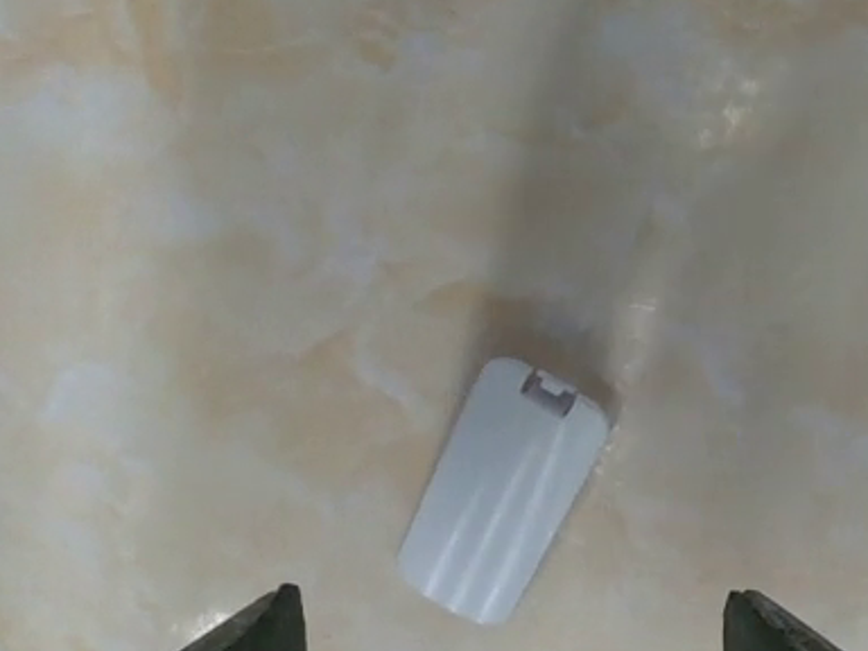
How wide must the gripper open to fit around the thin white plastic battery cover?
1: 0.028 m
2: 0.016 m
3: 0.049 m
4: 0.009 m
-> 1: 0.028 m
Range to the thin white plastic battery cover?
1: 0.321 m
2: 0.194 m
3: 0.118 m
-> 2: 0.194 m
